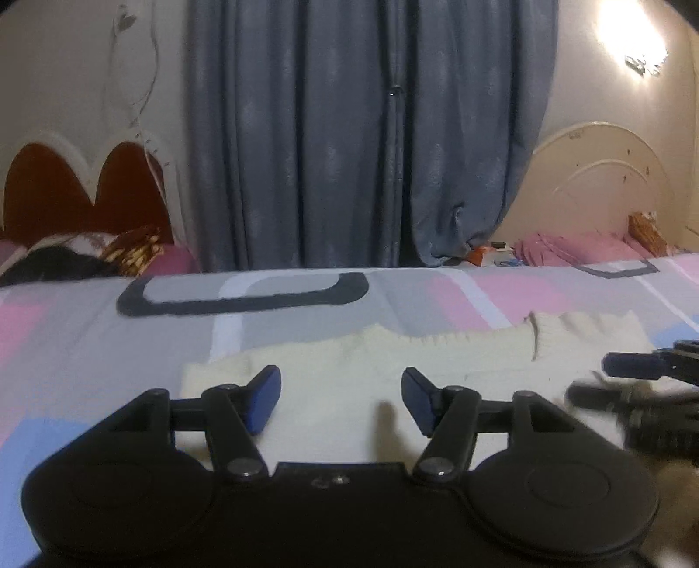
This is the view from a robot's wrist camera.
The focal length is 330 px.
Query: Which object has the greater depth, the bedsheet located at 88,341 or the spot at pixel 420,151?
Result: The spot at pixel 420,151, it's more distant.
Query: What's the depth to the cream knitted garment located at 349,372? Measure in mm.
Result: Close to 208 mm.
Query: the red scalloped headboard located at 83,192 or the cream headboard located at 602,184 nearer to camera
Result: The nearer one is the red scalloped headboard.
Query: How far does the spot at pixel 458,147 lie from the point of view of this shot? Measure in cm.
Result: Its depth is about 99.5 cm.
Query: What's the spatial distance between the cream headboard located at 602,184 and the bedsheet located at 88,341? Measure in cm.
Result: Looks like 186.9 cm.
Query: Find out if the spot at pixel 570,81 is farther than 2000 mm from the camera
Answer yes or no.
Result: No.
